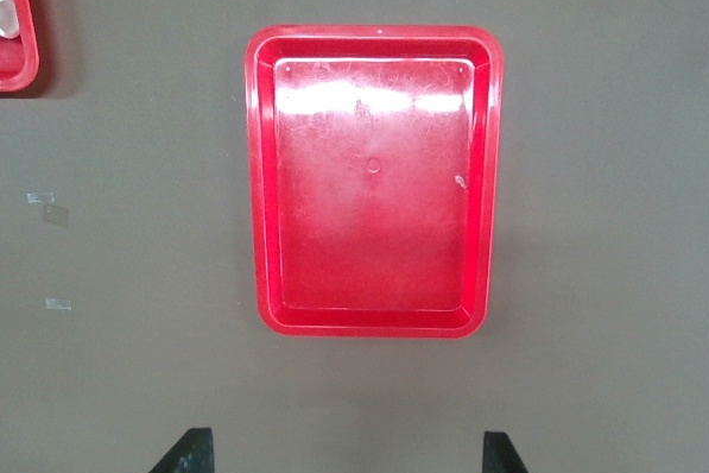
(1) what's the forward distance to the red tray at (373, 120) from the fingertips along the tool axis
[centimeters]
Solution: About 36.8cm.
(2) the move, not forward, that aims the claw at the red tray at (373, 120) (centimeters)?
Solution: 0.4cm to the right, 18.8cm up.
